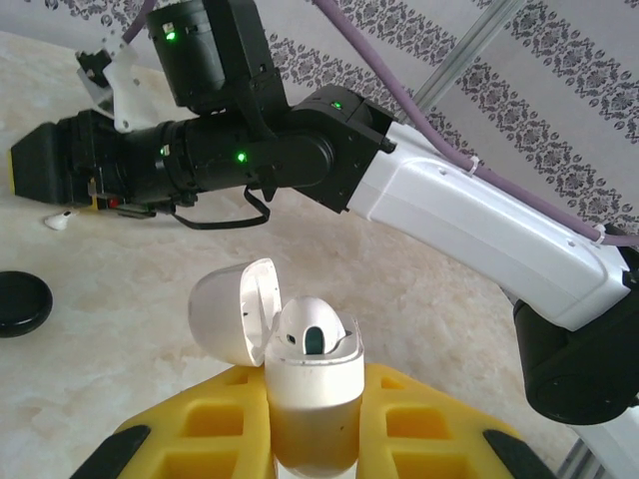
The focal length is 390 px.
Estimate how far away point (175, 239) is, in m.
0.401
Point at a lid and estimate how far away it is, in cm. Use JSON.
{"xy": [25, 294], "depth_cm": 27.6}
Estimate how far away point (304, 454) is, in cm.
7.4
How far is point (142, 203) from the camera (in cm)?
31.5
